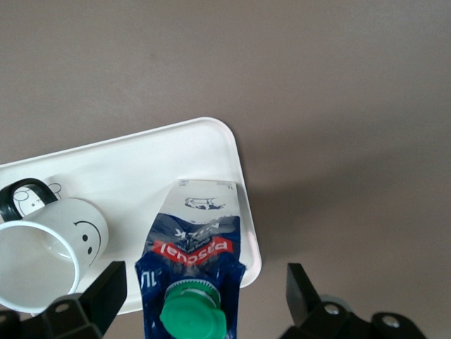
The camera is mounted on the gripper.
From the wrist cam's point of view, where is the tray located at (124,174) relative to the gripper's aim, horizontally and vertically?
Translate 0.111 m left and 0.035 m up.

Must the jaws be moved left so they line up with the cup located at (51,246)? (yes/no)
Yes

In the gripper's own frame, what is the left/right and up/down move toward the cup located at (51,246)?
In the gripper frame, pointing the fingers straight at the cup located at (51,246) calls for a shift of 0.207 m left and 0.055 m down.

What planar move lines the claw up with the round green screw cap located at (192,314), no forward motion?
It needs 0.008 m left and 0.014 m down.

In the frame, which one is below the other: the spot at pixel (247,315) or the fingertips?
In the frame, the spot at pixel (247,315) is below the fingertips.

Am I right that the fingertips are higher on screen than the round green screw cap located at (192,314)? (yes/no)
Yes.

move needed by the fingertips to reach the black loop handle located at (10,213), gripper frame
Move 0.206 m left, 0.004 m up and 0.111 m forward.

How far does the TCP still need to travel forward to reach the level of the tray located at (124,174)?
0.169 m from the fingertips.

